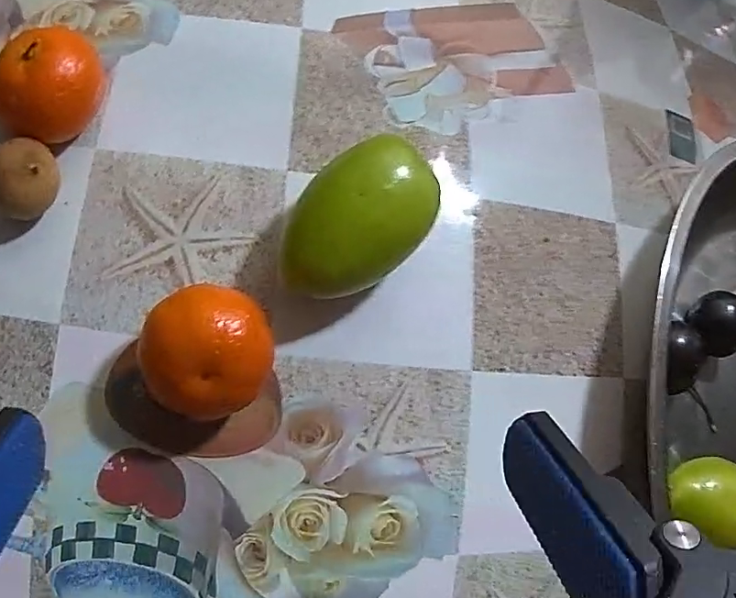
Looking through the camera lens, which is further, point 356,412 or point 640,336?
point 640,336

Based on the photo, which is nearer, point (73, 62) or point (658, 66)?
point (73, 62)

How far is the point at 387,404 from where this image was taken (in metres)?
0.176

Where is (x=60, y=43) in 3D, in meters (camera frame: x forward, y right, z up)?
(0.142, -0.093, 0.079)

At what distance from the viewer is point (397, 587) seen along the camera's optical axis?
164 millimetres

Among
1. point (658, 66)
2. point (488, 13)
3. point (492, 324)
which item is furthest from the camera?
point (658, 66)

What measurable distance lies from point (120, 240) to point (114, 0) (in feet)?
0.335

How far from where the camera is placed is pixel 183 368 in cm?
13.5

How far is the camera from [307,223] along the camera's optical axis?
153mm

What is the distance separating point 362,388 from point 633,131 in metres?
0.168

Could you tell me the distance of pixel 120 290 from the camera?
0.162 metres

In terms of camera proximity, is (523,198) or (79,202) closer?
(79,202)

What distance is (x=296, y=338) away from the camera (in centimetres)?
17.4

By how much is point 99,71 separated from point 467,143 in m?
0.134

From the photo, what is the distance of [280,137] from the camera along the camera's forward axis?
186 millimetres

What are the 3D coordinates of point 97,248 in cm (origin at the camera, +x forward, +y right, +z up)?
(16.3, -8.5, 1.5)

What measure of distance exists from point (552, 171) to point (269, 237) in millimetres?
114

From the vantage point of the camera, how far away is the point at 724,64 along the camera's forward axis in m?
0.266

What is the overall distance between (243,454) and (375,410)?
4.3cm

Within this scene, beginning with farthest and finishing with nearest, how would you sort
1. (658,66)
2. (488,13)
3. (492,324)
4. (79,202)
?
1. (658,66)
2. (488,13)
3. (492,324)
4. (79,202)

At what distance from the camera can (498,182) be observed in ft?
0.668

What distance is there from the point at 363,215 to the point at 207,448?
0.082 meters

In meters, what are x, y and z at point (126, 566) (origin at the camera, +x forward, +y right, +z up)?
(0.145, -0.068, -0.082)
